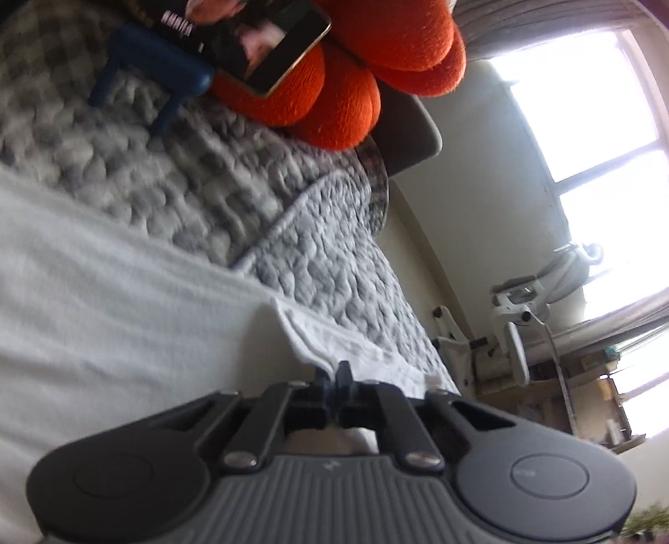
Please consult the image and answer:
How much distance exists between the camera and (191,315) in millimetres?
134

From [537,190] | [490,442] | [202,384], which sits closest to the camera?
[490,442]

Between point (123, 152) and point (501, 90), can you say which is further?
point (501, 90)

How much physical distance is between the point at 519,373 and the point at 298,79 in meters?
1.699

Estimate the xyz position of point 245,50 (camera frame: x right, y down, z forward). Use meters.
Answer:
(-0.052, -0.150, 0.143)

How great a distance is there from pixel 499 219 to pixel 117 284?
7.115 feet

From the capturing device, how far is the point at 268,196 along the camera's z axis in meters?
0.213

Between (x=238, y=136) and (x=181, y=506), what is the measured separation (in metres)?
0.259

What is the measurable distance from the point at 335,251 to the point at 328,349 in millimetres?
90

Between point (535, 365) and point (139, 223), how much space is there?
256.5 cm

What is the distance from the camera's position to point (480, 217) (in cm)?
187.3

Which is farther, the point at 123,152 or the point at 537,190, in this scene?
the point at 537,190

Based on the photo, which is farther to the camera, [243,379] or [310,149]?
[310,149]

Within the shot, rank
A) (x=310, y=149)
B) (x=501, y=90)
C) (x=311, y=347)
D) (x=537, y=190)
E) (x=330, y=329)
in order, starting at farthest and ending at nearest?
(x=537, y=190)
(x=501, y=90)
(x=310, y=149)
(x=330, y=329)
(x=311, y=347)

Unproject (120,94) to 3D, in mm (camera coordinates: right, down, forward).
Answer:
(-139, -132, 139)

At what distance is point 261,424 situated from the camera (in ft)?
0.241

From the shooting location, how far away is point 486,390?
215.8cm

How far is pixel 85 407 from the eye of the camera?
3.24 inches

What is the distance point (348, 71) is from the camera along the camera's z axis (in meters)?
0.263

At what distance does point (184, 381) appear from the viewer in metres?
0.119

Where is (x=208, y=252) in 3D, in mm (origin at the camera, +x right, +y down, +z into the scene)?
(-71, -25, 172)

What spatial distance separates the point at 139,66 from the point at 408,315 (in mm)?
360

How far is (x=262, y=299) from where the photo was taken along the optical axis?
168 mm
